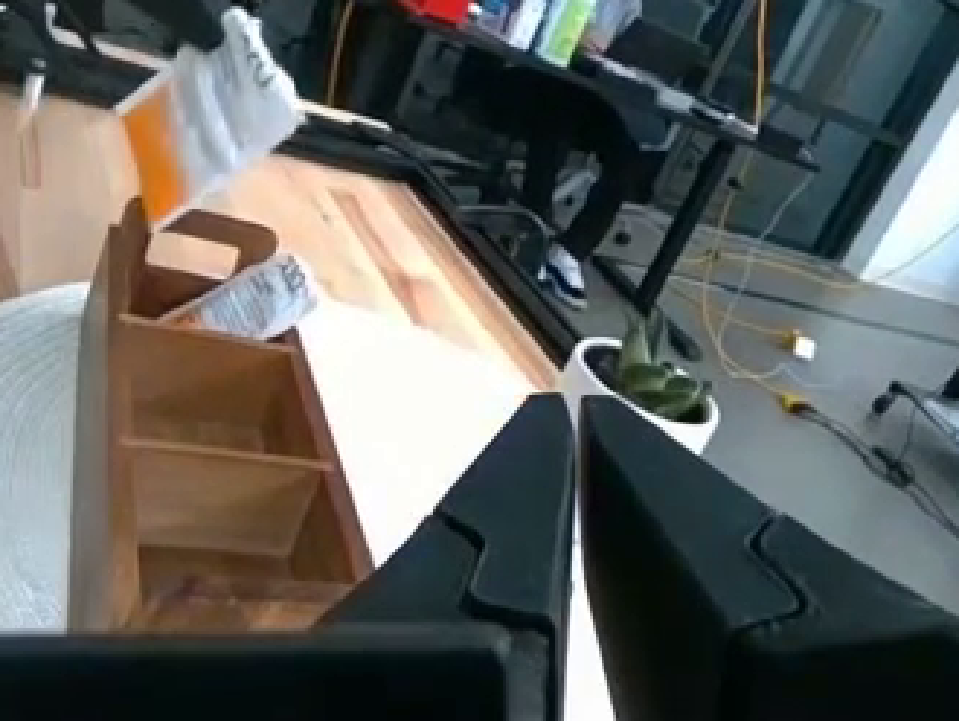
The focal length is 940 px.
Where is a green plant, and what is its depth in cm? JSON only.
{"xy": [658, 385], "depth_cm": 43.1}
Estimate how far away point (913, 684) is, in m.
0.04
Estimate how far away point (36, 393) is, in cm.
36.2
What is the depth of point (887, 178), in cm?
506.0
